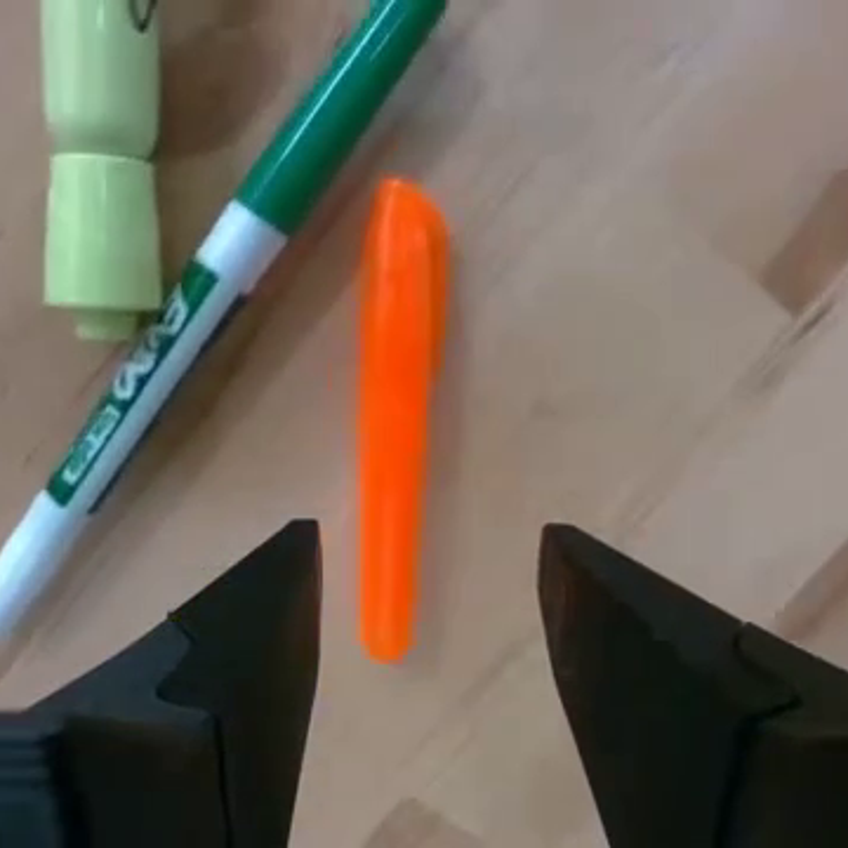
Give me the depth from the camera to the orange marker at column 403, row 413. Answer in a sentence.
From the viewpoint of this photo, the orange marker at column 403, row 413 is 5.4 inches away.
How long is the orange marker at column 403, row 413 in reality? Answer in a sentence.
At full length, the orange marker at column 403, row 413 measures close to 3.6 inches.
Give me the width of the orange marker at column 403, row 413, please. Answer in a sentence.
The true width of the orange marker at column 403, row 413 is 0.5 inches.
